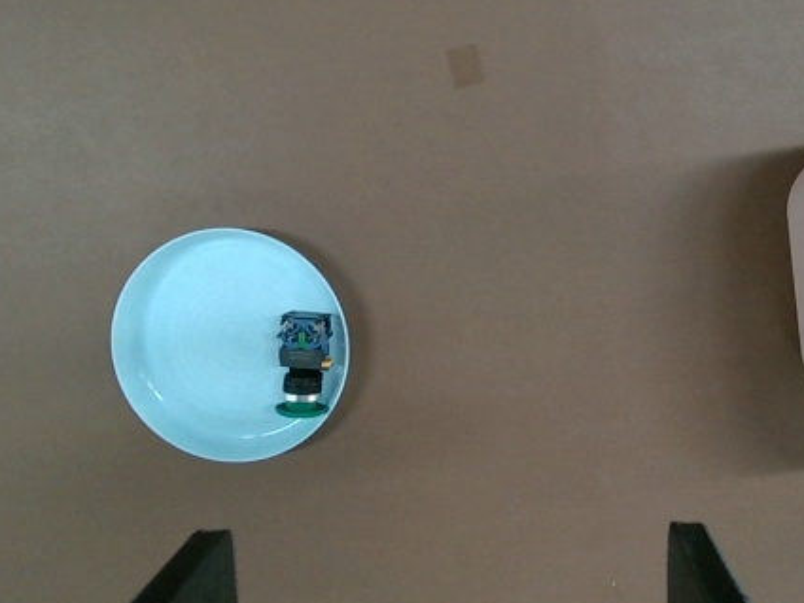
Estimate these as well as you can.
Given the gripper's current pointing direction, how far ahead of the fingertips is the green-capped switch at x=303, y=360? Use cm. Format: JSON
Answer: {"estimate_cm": 38.5}
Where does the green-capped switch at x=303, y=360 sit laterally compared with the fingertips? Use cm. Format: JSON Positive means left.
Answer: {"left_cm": 13.9}
